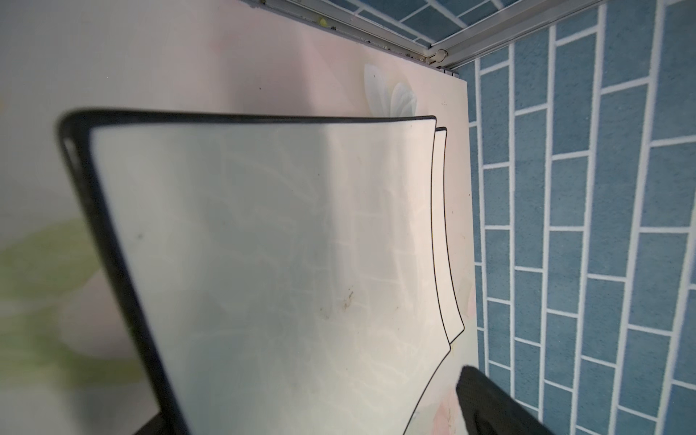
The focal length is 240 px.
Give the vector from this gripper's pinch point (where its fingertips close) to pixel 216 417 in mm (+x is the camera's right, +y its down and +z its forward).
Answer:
(-58, 30, 18)

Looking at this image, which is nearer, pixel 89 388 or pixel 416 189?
pixel 89 388

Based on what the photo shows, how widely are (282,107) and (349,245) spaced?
0.09 m

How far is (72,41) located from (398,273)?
0.20 metres

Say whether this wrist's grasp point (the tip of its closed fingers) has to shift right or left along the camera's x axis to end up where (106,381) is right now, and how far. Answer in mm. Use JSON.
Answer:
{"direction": "left", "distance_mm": 83}

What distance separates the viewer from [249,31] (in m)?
0.12

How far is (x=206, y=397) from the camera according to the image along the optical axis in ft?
0.26

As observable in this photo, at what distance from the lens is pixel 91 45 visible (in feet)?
0.27

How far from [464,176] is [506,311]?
0.705ft

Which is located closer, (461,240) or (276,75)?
(276,75)

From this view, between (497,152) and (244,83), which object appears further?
(497,152)

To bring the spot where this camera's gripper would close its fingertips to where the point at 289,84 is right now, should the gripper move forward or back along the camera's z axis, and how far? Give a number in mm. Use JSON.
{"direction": "forward", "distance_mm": 42}

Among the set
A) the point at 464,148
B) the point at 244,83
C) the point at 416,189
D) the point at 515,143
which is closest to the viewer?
the point at 244,83

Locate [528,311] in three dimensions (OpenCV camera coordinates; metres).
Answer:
(0.288, 0.112, 0.371)

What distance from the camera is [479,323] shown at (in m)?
0.43

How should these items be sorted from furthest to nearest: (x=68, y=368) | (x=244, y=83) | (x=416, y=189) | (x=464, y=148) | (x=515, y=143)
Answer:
(x=464, y=148) → (x=515, y=143) → (x=416, y=189) → (x=244, y=83) → (x=68, y=368)

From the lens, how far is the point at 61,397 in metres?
0.08

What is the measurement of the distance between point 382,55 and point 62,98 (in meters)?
0.20

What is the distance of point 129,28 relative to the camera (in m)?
0.09

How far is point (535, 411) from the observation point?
1.365ft

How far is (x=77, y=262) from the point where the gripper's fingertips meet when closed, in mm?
98

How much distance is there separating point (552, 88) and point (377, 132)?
9.76 inches

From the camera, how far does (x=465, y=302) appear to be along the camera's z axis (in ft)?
1.26

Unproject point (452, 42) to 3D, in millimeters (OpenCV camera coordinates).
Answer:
(148, -233, 320)

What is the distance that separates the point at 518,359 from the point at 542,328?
7.5 centimetres

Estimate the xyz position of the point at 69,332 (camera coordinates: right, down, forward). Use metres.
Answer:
(-0.089, 0.030, 0.079)

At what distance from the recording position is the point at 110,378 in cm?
8.7
